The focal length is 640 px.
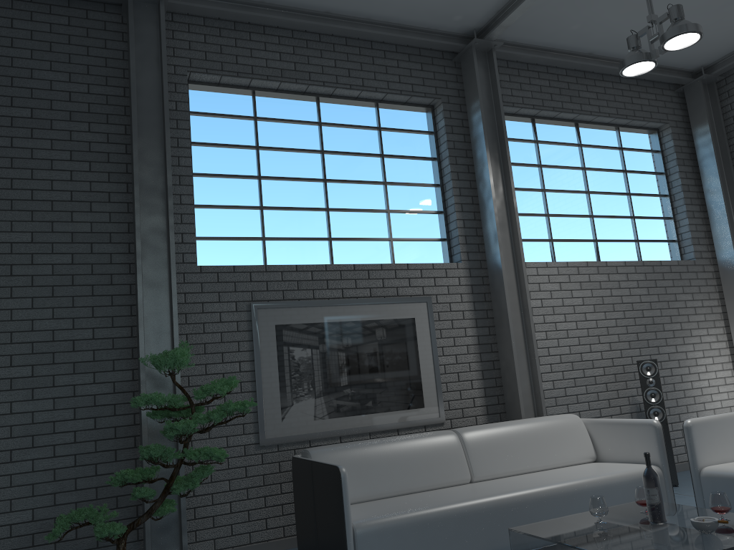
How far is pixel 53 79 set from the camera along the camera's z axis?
4.38 meters

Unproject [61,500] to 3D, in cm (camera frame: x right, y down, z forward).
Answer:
(-188, 139, 390)

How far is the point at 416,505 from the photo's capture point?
3466mm

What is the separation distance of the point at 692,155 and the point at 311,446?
16.9ft

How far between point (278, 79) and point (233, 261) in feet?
4.91

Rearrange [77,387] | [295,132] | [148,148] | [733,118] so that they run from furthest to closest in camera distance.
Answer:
[733,118] → [295,132] → [148,148] → [77,387]

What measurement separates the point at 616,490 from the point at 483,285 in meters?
2.06

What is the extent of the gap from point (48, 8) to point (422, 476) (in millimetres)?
4087

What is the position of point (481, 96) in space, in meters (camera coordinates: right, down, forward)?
(0.98, -1.53, 5.45)

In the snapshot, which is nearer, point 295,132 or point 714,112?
point 295,132

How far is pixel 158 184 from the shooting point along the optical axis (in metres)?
4.30

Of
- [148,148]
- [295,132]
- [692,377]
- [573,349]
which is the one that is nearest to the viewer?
[148,148]

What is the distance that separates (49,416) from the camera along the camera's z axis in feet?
13.0

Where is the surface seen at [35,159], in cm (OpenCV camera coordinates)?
(-221, -77, 423)

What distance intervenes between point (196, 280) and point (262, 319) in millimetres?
547

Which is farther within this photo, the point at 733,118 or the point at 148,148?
the point at 733,118

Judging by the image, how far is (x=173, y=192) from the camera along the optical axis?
455 centimetres

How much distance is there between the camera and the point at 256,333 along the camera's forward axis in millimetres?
4561

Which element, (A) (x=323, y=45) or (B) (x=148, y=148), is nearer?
(B) (x=148, y=148)

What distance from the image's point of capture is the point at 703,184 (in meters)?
6.62

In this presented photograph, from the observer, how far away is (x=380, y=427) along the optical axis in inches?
189

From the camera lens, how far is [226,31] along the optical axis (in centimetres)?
496

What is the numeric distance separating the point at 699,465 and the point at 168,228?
3.67 meters
